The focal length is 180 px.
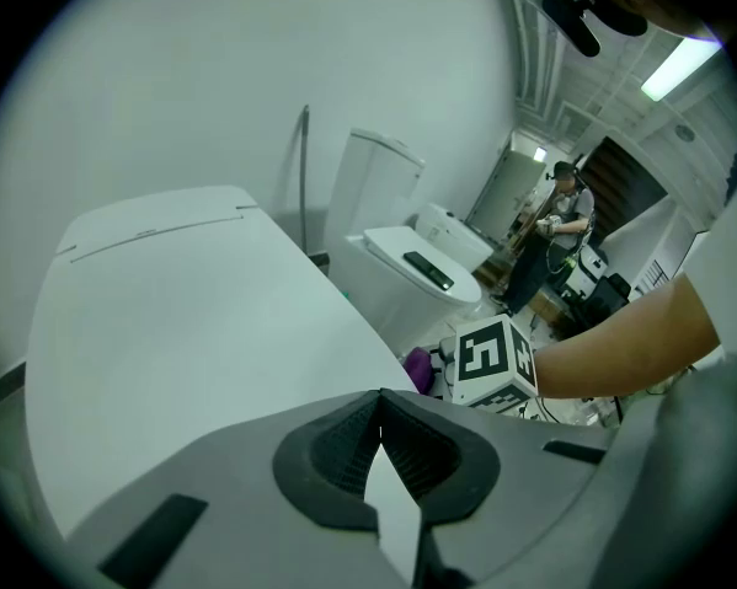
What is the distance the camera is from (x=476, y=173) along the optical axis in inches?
83.85

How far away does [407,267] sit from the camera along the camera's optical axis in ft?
1.747

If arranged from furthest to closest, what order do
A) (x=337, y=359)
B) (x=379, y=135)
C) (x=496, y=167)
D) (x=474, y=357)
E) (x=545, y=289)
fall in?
(x=496, y=167)
(x=545, y=289)
(x=379, y=135)
(x=337, y=359)
(x=474, y=357)

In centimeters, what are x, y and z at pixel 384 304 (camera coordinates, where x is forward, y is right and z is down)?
(62.9, 5.4, 3.4)

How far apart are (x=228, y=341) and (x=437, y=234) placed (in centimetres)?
153.2

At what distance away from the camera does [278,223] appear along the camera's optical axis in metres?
0.784

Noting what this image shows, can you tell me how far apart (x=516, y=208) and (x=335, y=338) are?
172.23 inches

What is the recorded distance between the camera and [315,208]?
2.851 ft

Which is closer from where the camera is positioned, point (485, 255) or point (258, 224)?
point (258, 224)

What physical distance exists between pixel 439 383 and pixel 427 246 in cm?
62.5

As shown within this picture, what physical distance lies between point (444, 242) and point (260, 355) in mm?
1533

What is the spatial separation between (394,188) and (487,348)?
0.698 metres

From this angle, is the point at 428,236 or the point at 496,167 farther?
the point at 496,167

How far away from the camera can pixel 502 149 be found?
2294 millimetres

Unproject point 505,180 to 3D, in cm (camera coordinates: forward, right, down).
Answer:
(281.8, 265.6, -226.5)

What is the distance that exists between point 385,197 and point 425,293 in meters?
0.408

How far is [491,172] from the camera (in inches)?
102.07

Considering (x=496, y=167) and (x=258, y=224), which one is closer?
(x=258, y=224)

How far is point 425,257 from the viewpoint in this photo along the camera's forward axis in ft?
2.063

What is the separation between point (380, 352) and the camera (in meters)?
0.209

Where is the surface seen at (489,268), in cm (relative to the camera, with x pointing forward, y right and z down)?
(225.6, 163.6, -35.8)

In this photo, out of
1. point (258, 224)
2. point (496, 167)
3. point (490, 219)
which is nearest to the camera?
point (258, 224)

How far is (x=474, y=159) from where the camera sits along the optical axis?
1781 mm
